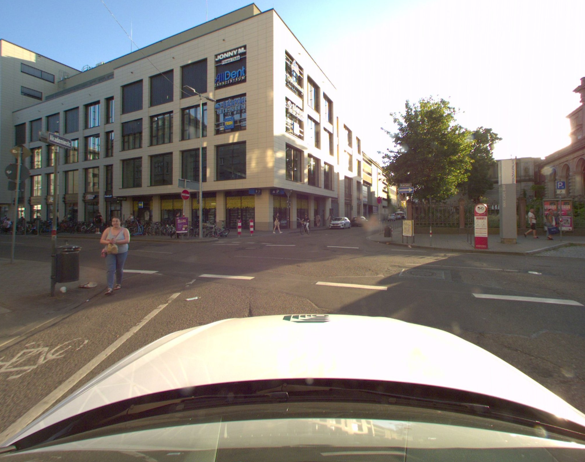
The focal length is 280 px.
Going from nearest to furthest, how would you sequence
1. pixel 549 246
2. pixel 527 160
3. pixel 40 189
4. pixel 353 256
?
pixel 353 256
pixel 549 246
pixel 40 189
pixel 527 160

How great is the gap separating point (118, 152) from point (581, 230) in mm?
42234

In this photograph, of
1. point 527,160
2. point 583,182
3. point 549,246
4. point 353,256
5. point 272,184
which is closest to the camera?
point 353,256

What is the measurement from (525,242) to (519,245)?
1.69 m

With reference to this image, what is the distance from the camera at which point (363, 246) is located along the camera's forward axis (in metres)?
14.9

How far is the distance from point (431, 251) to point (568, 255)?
5351 mm

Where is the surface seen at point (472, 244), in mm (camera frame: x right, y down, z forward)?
(9557, 687, 14618)

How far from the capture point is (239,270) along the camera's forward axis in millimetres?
8124

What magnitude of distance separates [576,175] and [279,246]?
35.1 metres

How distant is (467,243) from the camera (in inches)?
605

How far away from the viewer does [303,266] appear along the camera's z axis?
8.59 meters

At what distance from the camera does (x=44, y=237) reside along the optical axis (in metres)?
23.3

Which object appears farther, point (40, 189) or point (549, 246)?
point (40, 189)

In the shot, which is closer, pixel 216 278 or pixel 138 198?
pixel 216 278

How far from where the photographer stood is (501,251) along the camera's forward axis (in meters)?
12.1

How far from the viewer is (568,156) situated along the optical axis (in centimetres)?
2964

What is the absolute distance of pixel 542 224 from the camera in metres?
17.2

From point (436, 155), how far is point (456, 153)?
4.26ft

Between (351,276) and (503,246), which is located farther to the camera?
(503,246)

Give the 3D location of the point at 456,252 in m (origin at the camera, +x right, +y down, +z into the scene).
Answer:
(7.59, 0.95, 12.77)

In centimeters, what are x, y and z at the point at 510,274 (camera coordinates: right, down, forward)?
(579, 112, 734)

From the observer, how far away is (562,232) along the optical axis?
54.3 ft

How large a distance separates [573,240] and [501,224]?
462cm
